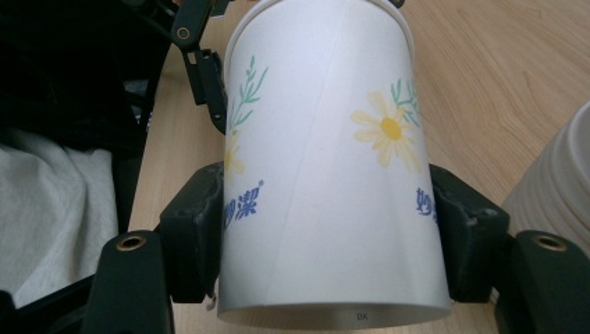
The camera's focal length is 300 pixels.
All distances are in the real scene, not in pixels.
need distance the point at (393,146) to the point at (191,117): about 27.3 cm
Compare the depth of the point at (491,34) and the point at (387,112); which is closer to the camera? the point at (387,112)
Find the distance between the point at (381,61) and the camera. about 7.1 cm
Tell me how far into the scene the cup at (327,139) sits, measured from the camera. about 6.1 cm
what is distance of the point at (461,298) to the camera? about 6.8 cm
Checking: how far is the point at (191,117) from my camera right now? about 30.4 cm
